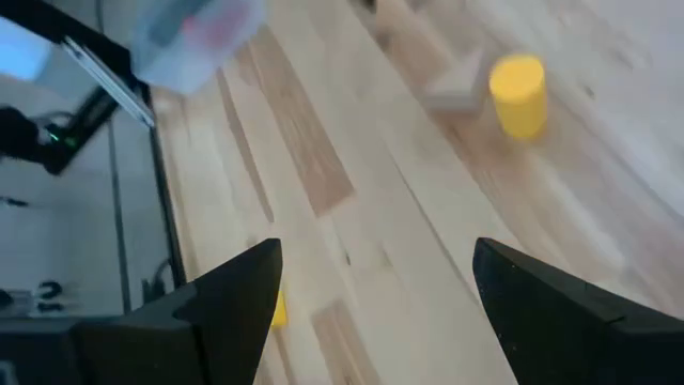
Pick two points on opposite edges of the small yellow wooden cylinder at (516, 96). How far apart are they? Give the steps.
True span ≈ 2.9 cm
Endpoints: (493, 99), (545, 94)
Span in the image = sqrt((545 - 493)^2 + (99 - 94)^2) = 52 px
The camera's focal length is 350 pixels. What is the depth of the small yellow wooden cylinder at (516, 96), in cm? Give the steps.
Distance from the camera = focal length * true span / span in the image = 350 * 2.9 / 52 = 19.5 cm
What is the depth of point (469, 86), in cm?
24.7
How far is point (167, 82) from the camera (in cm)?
45.8
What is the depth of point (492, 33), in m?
0.28
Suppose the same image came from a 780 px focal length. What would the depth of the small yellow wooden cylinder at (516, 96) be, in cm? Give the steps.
Distance from the camera = focal length * true span / span in the image = 780 * 2.9 / 52 = 43.5 cm
